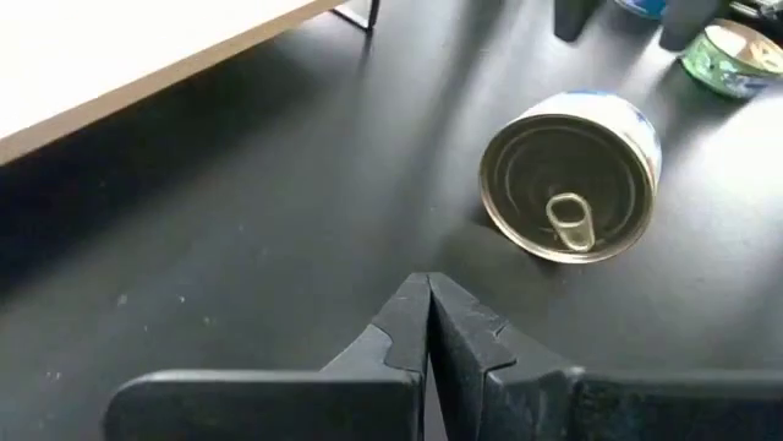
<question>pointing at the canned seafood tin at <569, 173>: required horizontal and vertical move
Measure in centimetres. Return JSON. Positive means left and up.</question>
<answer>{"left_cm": -7.1, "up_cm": 1.5}</answer>
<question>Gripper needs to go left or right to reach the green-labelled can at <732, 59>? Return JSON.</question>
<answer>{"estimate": "right"}</answer>
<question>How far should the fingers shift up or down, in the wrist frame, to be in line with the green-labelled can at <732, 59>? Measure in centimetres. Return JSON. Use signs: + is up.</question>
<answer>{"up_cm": 7.5}</answer>
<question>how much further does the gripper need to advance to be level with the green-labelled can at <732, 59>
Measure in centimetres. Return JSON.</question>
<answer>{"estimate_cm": 30.2}</answer>
